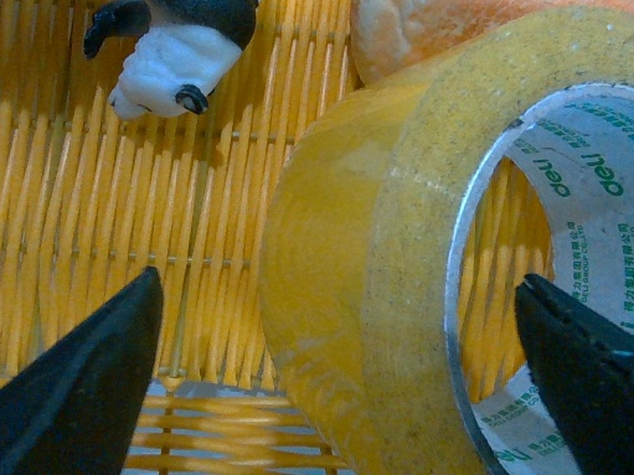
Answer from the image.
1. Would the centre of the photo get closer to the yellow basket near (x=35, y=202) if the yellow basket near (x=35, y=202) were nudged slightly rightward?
yes
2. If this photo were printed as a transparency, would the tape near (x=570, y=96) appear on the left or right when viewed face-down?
left
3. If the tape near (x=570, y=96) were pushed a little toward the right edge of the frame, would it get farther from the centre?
yes
